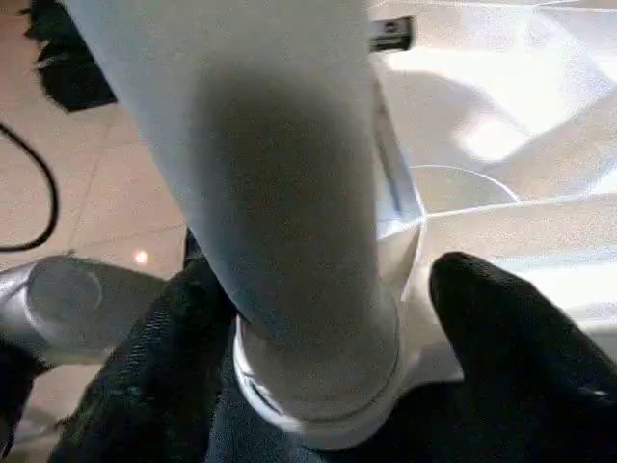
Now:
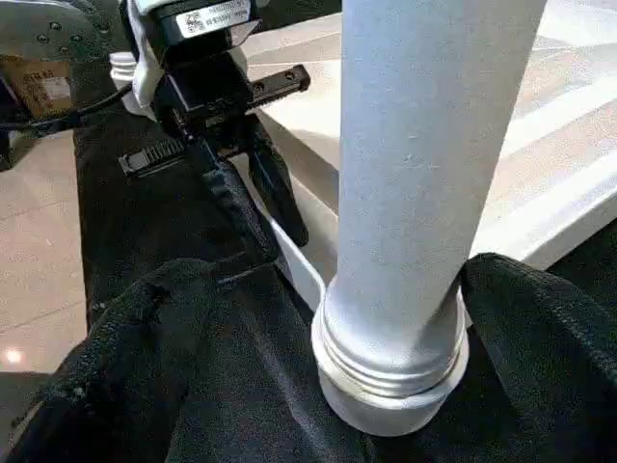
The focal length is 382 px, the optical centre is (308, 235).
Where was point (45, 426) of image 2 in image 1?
on the gripper
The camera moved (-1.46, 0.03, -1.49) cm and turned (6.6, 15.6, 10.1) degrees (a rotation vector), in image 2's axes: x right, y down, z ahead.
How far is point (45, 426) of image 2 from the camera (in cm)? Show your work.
In image 1: it moves with the camera, so can't triangulate
Depth ≈ 5.1 cm
